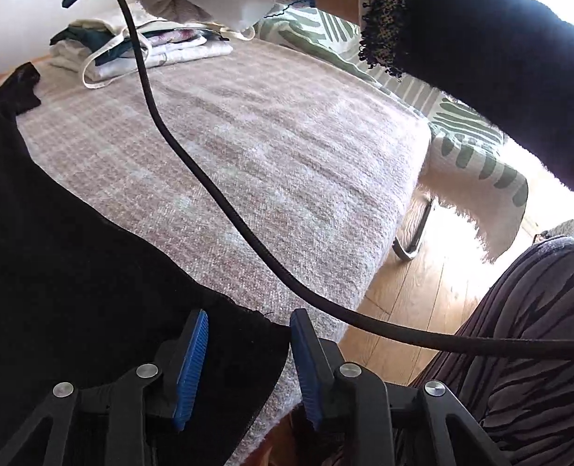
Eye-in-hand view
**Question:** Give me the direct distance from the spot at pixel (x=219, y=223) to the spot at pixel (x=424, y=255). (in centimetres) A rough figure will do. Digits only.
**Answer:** 79

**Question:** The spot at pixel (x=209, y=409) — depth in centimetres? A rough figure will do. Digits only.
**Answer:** 10

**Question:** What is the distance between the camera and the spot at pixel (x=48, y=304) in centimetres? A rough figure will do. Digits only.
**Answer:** 10

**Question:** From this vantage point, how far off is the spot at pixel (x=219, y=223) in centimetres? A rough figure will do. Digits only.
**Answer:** 17

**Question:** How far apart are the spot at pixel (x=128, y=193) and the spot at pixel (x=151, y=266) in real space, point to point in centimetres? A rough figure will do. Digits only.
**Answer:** 7

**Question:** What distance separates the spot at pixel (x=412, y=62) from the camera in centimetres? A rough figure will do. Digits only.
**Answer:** 13

